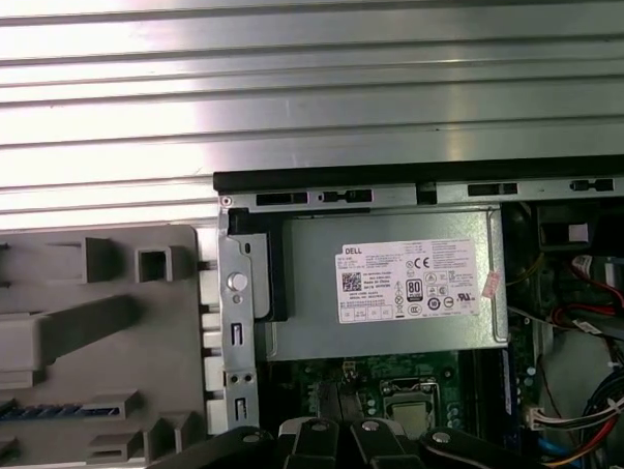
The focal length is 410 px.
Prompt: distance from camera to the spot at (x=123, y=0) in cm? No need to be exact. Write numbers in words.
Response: Thirty-eight centimetres.

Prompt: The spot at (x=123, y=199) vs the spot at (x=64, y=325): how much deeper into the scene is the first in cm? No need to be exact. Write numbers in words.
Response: Eleven centimetres.

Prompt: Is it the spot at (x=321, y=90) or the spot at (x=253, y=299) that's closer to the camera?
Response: The spot at (x=253, y=299).

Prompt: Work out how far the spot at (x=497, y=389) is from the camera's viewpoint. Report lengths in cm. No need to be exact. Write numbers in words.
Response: Thirty-five centimetres.

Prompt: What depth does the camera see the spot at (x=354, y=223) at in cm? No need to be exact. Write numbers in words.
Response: Twenty-two centimetres.

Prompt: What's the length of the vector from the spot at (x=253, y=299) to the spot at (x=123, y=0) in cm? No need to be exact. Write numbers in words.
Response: Thirty-four centimetres.

